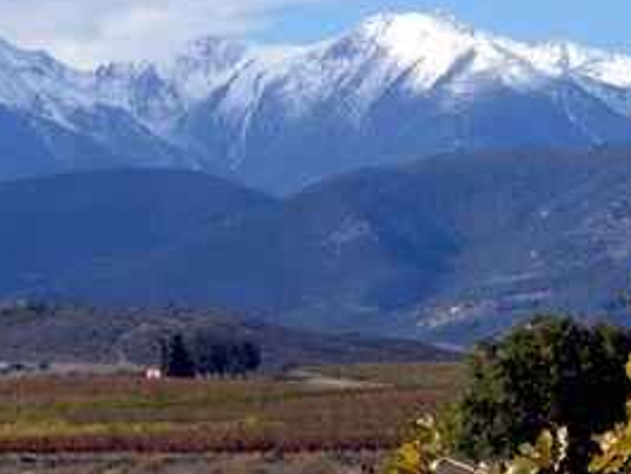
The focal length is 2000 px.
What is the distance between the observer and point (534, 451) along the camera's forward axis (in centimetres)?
840

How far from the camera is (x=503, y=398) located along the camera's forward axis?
5383 centimetres

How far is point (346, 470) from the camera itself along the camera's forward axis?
80.6 meters

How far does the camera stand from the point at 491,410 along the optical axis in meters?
54.4

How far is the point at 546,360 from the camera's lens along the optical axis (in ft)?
176

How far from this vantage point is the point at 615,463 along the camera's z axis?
783cm

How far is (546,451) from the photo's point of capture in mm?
8300

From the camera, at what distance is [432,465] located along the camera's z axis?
8591 millimetres

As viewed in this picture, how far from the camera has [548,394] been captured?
53343 mm

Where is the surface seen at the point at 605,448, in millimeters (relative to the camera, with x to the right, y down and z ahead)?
(1106, 808, 7781)

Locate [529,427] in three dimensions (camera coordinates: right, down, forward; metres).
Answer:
(5.63, 5.02, 53.56)

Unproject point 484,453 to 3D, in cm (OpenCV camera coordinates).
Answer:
(449, 578, 5415)
